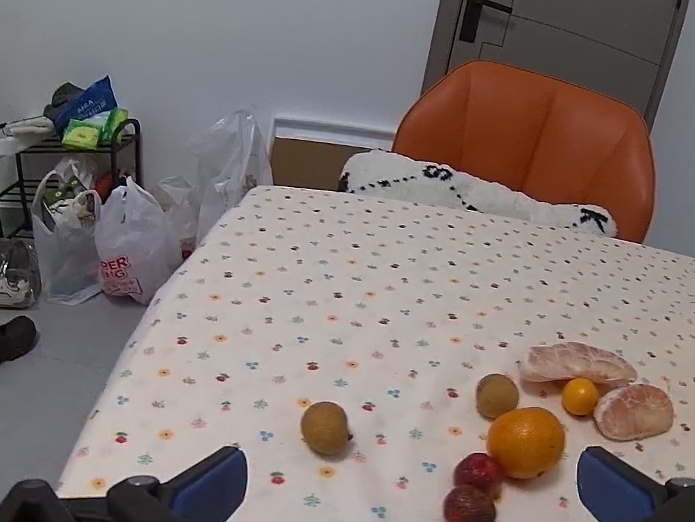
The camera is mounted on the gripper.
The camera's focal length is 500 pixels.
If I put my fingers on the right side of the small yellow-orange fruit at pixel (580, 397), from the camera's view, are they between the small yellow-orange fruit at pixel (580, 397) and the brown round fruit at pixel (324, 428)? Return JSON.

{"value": "no"}

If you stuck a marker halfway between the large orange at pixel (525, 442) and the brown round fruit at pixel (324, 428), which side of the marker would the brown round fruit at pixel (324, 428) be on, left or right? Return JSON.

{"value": "left"}

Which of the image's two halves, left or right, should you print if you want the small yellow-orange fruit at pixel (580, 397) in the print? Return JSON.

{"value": "right"}

